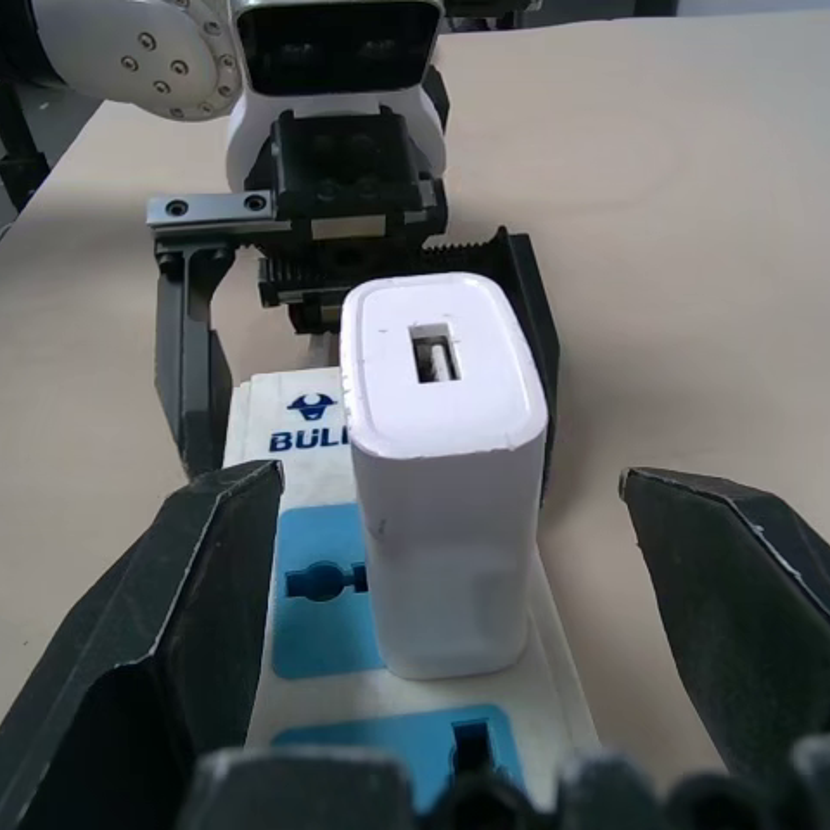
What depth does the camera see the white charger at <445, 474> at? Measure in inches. 3.3in.
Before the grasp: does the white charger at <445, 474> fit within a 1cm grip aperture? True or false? False.
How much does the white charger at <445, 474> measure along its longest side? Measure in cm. 6.3cm.
